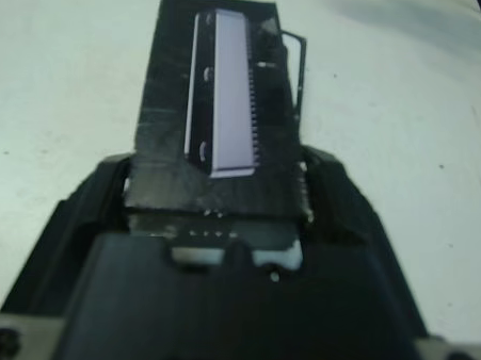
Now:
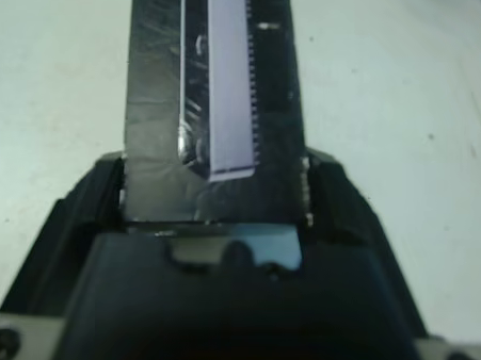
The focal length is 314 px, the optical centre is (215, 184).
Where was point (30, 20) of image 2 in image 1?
[115, 46]
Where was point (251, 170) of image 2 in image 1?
moved
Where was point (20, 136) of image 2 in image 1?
[98, 125]
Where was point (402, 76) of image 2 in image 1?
[416, 113]
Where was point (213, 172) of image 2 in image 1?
moved
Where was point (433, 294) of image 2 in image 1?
[434, 300]
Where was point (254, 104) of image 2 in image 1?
moved
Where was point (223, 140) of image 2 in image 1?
moved
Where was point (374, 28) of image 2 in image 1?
[392, 73]
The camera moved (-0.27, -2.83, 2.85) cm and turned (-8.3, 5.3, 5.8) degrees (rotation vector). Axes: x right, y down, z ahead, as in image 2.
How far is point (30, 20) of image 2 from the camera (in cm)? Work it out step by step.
In image 1: (115, 46)
Lens distortion: small
Corrected for the turn = (115, 46) rotated by (8.3, -5.3, -5.8) degrees = (55, -5)
Shift in x = 55 - 30 = 25 px
Pixels from centre = 55 - 215 = -160 px
Depth = (focal length * move right - pixels from centre * move ahead) / shift = (314 * (-0.27) - (-160) * 2.85) / 25 = (-84.78 - (-456)) / 25 = 371.22 / 25 = 14.8 cm
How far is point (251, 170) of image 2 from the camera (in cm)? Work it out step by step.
In image 1: it moved, so can't triangulate
Depth: about 9.8 cm
